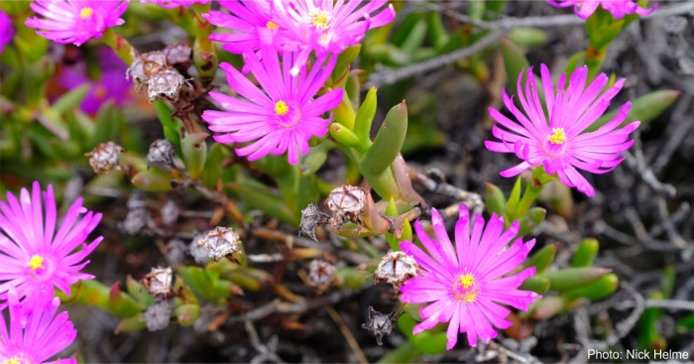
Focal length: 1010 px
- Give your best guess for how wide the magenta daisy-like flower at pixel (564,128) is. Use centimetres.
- 3.0 cm
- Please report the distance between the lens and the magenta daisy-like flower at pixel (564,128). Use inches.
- 8.3 in
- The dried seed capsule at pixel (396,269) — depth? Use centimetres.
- 19.6 cm
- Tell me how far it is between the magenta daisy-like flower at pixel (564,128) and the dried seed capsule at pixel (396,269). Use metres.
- 0.048 m
